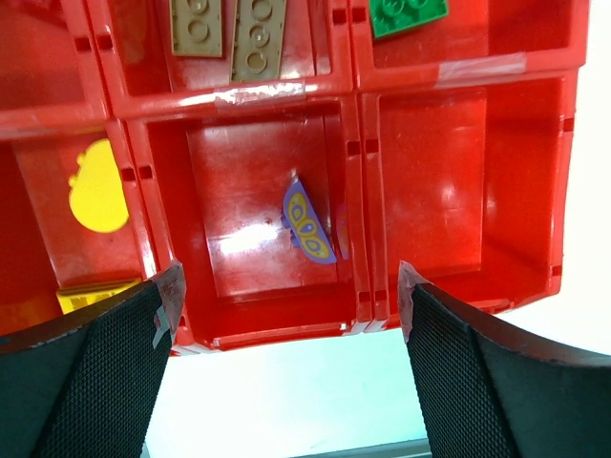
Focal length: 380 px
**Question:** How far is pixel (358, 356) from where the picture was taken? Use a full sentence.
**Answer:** Pixel (358, 356) appears at a camera distance of 331 millimetres.

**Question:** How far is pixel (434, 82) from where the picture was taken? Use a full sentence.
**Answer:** Pixel (434, 82) appears at a camera distance of 187 millimetres.

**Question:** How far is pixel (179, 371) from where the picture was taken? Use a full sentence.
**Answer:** Pixel (179, 371) appears at a camera distance of 325 millimetres.

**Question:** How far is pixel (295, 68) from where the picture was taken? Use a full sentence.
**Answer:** Pixel (295, 68) appears at a camera distance of 248 millimetres.

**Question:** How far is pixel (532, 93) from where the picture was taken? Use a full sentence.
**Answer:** Pixel (532, 93) appears at a camera distance of 223 millimetres.

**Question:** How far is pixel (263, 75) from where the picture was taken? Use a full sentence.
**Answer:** Pixel (263, 75) appears at a camera distance of 244 millimetres.

